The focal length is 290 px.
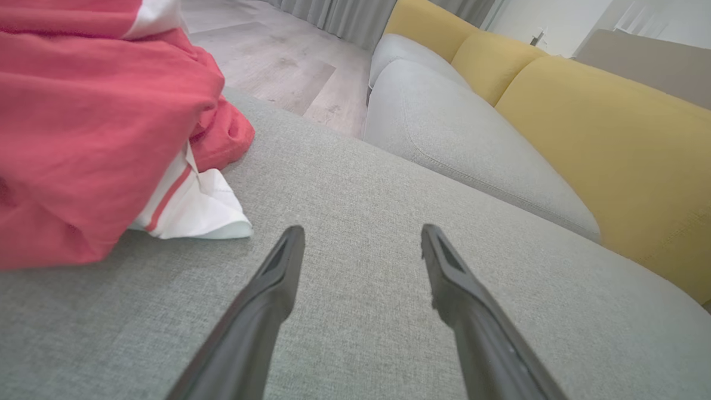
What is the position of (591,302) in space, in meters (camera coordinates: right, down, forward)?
(0.242, 0.105, 0.282)

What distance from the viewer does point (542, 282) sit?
275mm

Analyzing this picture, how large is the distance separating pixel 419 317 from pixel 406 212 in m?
0.112

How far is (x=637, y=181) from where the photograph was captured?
26.89 inches

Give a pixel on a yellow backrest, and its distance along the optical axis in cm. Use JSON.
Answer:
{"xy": [624, 150], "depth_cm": 74.9}

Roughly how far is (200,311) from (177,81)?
4.63 inches

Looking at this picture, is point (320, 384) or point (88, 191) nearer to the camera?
point (88, 191)

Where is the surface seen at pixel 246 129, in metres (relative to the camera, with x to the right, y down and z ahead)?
(-0.098, -0.064, 0.267)

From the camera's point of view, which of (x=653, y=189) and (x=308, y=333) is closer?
(x=308, y=333)

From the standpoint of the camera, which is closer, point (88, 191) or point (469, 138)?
point (88, 191)

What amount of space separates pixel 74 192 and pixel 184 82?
76mm

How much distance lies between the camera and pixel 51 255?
0.111 m

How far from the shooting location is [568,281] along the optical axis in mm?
296

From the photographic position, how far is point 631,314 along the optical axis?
0.974ft

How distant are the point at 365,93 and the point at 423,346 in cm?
197.8

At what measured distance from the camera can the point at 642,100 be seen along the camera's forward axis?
774 millimetres

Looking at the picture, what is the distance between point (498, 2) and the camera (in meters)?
2.930

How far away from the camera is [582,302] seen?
10.82 inches
